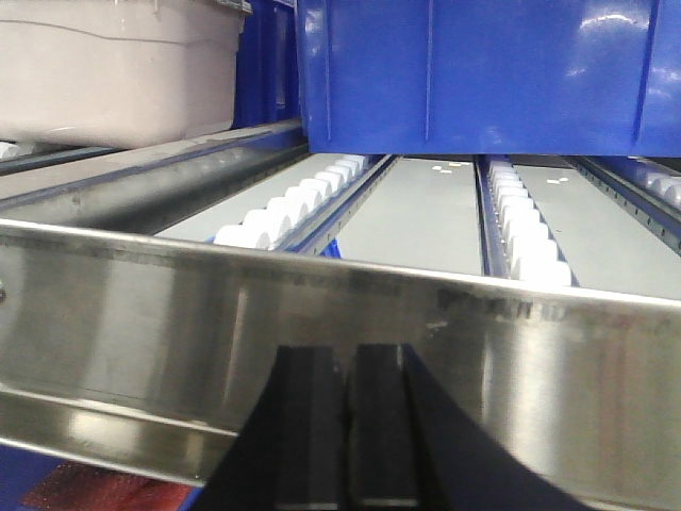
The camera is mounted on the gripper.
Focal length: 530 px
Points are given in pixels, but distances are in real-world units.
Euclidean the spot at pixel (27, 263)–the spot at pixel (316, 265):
10.2 centimetres
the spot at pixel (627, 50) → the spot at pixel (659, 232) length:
18.3 centimetres
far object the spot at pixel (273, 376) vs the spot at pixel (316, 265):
The spot at pixel (316, 265)
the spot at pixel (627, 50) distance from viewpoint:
47.2 centimetres
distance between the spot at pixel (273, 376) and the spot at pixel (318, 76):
47.6 centimetres
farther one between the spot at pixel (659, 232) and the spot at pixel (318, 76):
The spot at pixel (318, 76)
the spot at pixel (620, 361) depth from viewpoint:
14.2 centimetres
